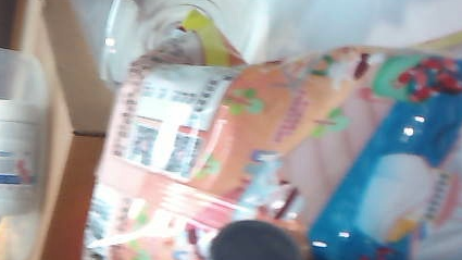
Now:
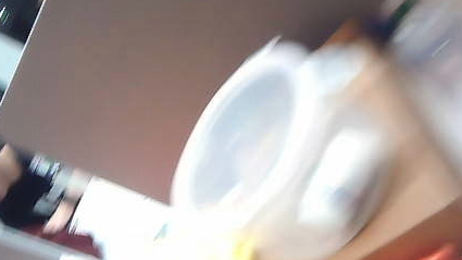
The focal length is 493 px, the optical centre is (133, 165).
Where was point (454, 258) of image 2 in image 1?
hidden
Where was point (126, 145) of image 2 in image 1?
out of view
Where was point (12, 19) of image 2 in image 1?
out of view
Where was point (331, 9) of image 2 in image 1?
out of view
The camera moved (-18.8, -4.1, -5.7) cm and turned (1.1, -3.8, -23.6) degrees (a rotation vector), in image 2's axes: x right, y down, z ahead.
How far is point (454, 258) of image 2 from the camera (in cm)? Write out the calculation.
Same point in image 1: hidden, so can't triangulate
Depth: about 30.2 cm
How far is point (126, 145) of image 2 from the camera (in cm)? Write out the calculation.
Same point in image 1: out of view, so can't triangulate
Depth: about 61.9 cm
